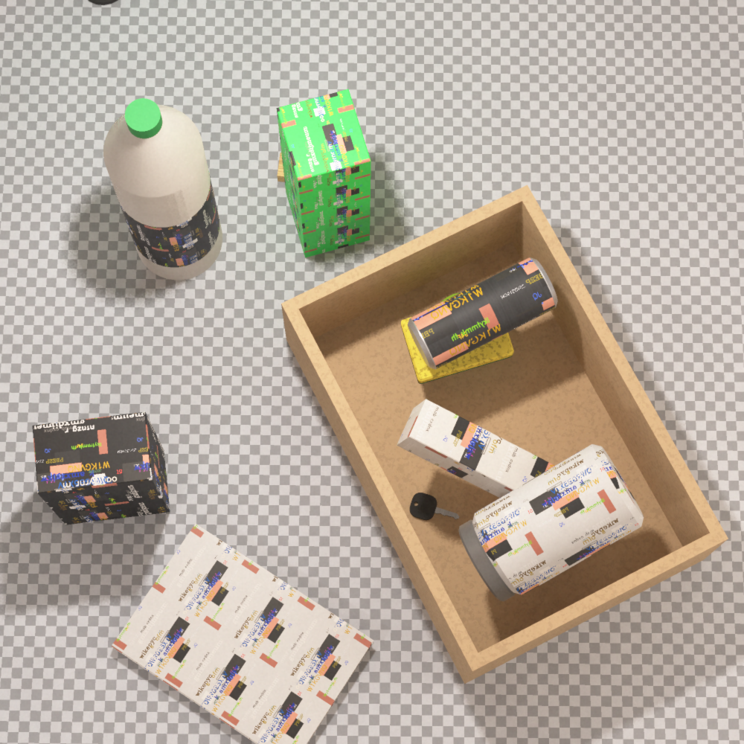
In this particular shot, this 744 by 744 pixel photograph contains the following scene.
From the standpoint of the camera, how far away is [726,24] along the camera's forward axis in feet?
6.084

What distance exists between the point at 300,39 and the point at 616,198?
36.8 cm

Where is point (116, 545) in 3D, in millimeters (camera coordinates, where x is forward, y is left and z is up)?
(1706, 246, -167)

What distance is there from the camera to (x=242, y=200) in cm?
180.0

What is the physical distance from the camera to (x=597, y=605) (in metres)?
1.574

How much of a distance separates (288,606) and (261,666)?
6.1 cm

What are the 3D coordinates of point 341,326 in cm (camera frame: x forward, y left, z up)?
(176.2, 3.0, 4.6)

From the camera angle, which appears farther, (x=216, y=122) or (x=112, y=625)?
(x=216, y=122)

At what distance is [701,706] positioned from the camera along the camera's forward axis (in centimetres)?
167.0

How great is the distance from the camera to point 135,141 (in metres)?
1.510

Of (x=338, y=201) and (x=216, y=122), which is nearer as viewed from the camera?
(x=338, y=201)

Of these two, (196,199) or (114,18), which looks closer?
(196,199)

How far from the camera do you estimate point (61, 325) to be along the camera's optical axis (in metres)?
1.764

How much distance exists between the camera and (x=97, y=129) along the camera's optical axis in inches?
71.62

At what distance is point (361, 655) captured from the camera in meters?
1.666

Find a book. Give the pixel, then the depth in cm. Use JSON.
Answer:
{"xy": [242, 643], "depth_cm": 166.9}

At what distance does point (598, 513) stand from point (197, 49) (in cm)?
66.5

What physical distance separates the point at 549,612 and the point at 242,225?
0.493m
